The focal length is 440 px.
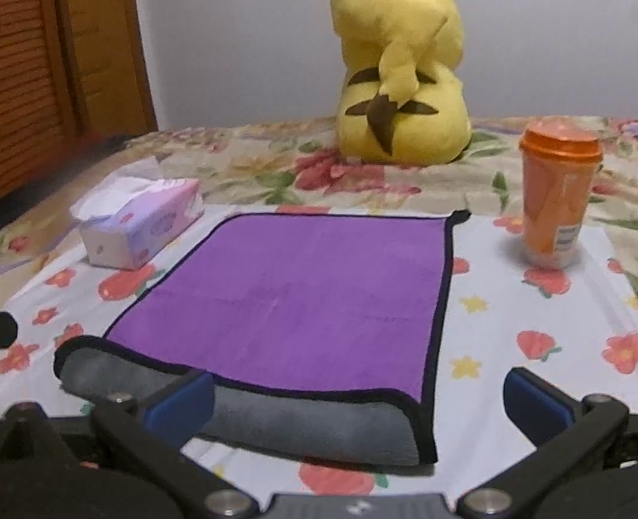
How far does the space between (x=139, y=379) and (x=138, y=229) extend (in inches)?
9.29

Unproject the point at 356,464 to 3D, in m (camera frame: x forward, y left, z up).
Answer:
(0.248, -0.021, -0.124)

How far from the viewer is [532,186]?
379 mm

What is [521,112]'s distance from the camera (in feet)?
5.05

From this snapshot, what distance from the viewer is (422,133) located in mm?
696

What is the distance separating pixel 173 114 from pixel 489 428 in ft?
6.93

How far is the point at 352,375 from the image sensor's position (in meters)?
0.31

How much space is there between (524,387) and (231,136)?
1050mm

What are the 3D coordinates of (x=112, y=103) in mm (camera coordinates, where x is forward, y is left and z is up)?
(1723, 927, 684)

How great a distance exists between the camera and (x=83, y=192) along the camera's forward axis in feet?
2.57

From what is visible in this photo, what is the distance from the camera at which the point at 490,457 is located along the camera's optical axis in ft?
0.77

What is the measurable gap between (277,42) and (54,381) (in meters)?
1.69

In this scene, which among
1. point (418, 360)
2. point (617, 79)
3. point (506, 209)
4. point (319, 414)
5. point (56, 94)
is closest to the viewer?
point (319, 414)

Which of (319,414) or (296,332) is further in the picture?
(296,332)

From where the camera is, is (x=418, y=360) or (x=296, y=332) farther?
(x=296, y=332)

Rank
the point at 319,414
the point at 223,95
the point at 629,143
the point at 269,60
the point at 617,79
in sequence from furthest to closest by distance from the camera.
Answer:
the point at 223,95
the point at 269,60
the point at 617,79
the point at 629,143
the point at 319,414

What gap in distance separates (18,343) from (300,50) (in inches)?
63.84

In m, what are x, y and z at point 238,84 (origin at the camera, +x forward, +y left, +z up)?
(1.840, 0.367, 0.772)

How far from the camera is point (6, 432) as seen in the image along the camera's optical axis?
0.221 ft

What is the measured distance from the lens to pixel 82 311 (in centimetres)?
43.4

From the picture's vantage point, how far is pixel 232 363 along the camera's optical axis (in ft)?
1.11

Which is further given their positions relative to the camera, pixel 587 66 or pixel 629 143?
pixel 587 66

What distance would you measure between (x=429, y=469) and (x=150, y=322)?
0.28m
